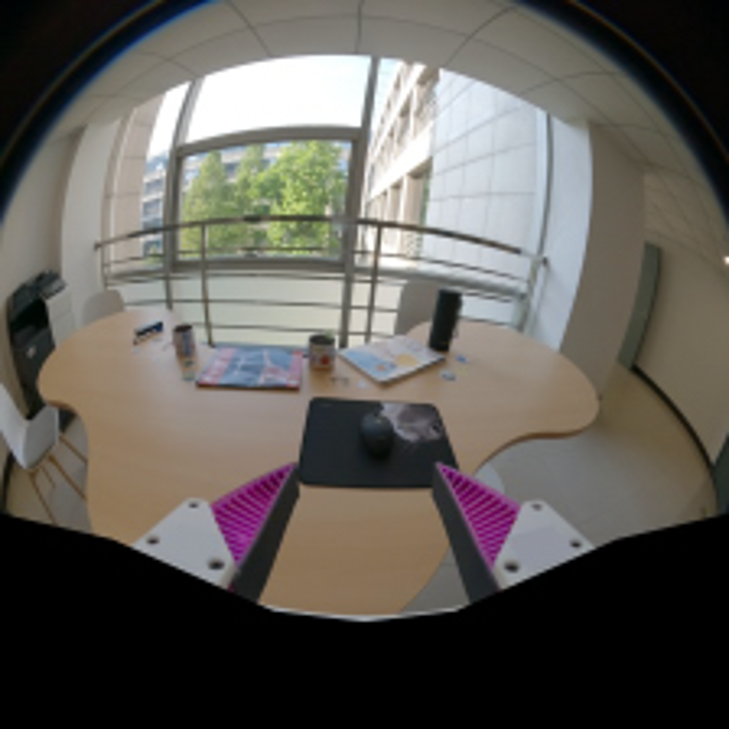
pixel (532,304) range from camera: 83.3 in
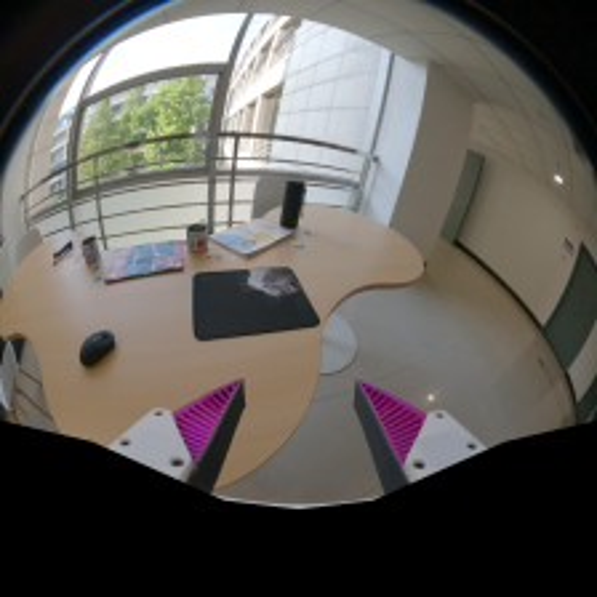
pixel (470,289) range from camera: 102.3 in
